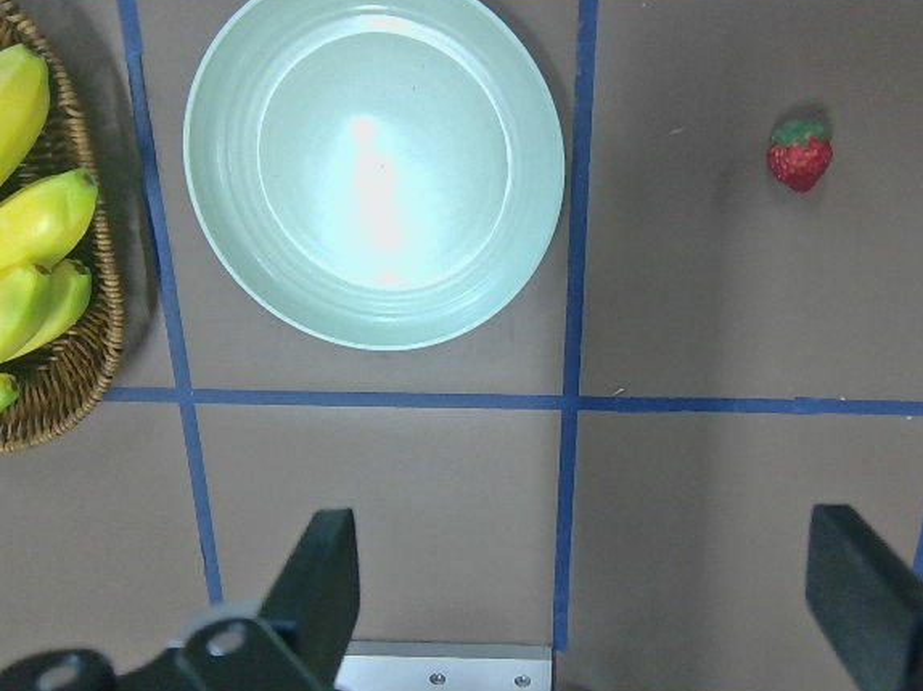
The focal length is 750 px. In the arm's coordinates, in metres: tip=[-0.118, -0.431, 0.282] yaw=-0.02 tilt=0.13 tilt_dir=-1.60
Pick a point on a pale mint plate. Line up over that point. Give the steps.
Pale mint plate: pixel (373, 148)
Where the gripper would land: (557, 241)
Gap right in the picture: about -0.099 m
Gap up in the picture: about 0.054 m
Picture right, in the arm's axes = (cos(yaw), sin(yaw)) = (cos(-0.02), sin(-0.02)) = (1.000, -0.020)
Picture up, in the arm's axes = (-sin(yaw), cos(yaw)) = (0.020, 1.000)
Move = gap right * picture right + gap up * picture up = -0.099 * (1.000, -0.020) + 0.054 * (0.020, 1.000) = (-0.098, 0.056) m
New position = tip + move = (-0.118, -0.431) + (-0.098, 0.056) = (-0.216, -0.375) m
Distance to move = sqrt((-0.098)^2 + 0.056^2) = 0.113 m
Lined up to begin with (within 0.02 m)? 0.113 >= 0.02, so no
